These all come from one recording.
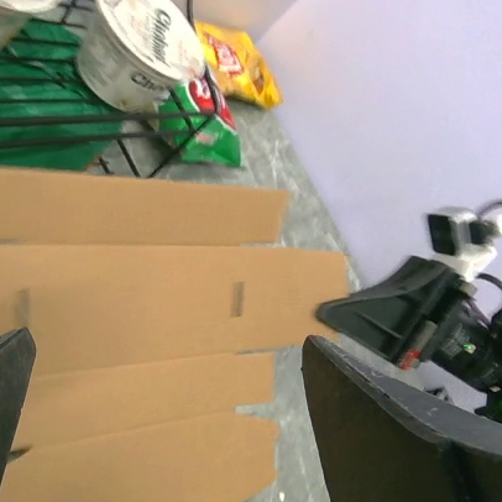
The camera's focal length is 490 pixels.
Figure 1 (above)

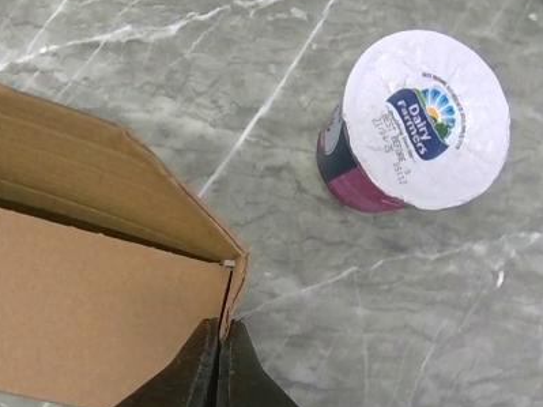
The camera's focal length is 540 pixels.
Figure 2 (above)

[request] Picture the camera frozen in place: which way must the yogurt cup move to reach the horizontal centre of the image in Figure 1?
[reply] Right
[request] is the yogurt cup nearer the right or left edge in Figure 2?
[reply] Right
